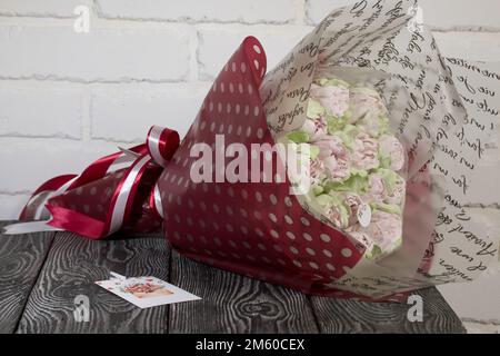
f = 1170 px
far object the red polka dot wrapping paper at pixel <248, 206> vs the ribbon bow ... the ribbon bow
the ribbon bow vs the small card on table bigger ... the ribbon bow
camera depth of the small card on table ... 1.3 meters
